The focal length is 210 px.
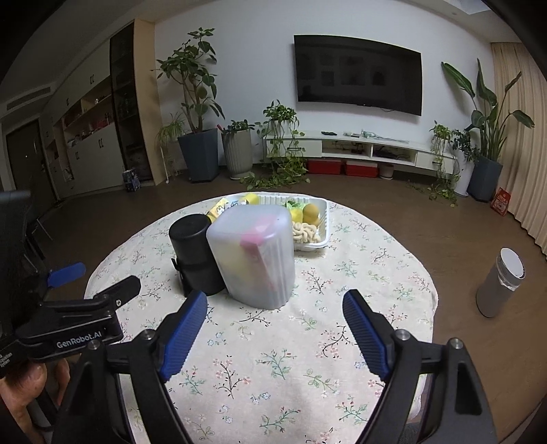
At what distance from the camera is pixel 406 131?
1.702 m

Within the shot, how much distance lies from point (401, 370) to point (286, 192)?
1721 mm

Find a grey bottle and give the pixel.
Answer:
(501, 282)

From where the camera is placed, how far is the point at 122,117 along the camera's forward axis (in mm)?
1756

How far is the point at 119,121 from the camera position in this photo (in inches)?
70.38

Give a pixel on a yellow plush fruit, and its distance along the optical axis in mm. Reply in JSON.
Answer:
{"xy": [310, 212], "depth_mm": 434}

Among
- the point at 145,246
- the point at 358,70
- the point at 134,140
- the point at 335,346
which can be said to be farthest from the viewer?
the point at 134,140

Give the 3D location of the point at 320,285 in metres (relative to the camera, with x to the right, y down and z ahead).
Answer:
(0.076, 0.078, 0.330)

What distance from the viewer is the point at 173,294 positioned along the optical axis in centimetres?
32.6

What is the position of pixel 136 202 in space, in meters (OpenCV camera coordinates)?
(-1.480, -0.373, 1.892)

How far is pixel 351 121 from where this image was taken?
5.917ft

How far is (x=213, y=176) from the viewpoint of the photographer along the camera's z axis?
209.3 cm

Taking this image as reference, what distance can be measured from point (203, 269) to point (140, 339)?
0.240 m

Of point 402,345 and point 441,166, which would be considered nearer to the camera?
point 402,345

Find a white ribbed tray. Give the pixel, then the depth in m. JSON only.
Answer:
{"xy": [323, 225], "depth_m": 0.432}

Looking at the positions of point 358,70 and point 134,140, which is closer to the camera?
point 358,70

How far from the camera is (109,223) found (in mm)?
1589

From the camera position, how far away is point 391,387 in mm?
46

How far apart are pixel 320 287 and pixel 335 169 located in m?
1.884

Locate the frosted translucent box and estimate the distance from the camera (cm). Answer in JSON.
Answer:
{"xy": [255, 254], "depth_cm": 24.4}

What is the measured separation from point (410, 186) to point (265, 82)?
1.817 metres
